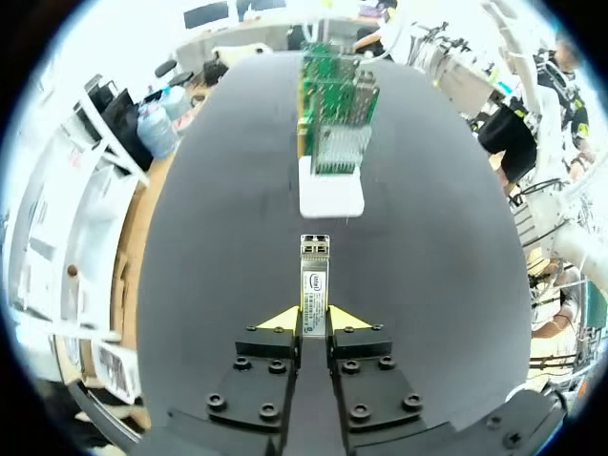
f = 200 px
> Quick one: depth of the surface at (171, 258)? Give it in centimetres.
22.1 cm
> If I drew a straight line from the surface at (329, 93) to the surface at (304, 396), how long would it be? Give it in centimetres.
28.9 cm
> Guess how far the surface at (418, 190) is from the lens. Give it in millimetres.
265 mm
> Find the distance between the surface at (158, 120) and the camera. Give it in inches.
41.1 in
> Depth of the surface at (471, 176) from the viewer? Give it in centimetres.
28.6 cm
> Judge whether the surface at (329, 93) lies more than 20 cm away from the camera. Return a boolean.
false
